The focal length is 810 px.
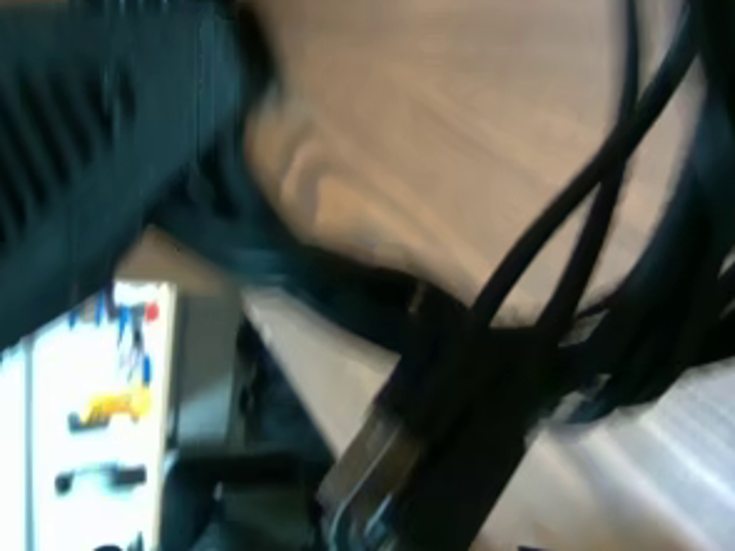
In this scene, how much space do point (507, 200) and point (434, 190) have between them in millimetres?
78

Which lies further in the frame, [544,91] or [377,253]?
[377,253]

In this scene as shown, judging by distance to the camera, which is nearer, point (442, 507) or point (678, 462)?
point (442, 507)

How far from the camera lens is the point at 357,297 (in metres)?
0.117

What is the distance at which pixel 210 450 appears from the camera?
7.741 ft

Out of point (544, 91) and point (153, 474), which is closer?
point (544, 91)

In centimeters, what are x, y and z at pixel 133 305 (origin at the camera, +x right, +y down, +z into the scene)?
(-64.6, 8.2, 219.7)

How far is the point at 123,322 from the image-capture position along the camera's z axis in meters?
2.243

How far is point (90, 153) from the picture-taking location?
111mm

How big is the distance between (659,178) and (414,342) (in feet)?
0.748

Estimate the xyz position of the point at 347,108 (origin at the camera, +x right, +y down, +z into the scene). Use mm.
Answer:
(-16, -124, 604)

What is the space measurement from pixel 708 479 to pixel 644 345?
0.198 m

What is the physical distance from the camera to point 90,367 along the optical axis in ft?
7.430

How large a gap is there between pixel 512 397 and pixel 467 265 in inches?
13.01

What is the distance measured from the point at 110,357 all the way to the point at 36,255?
7.392 ft

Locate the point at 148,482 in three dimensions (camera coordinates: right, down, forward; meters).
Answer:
(-0.630, 0.592, 2.276)

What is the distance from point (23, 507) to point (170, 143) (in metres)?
2.662

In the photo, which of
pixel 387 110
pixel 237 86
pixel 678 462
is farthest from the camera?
pixel 387 110

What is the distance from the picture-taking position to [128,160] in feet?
0.363

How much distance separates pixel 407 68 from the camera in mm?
510

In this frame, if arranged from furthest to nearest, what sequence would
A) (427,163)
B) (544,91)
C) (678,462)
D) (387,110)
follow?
(387,110)
(427,163)
(544,91)
(678,462)

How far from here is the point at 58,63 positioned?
0.353 ft

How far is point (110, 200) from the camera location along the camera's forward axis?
0.370ft
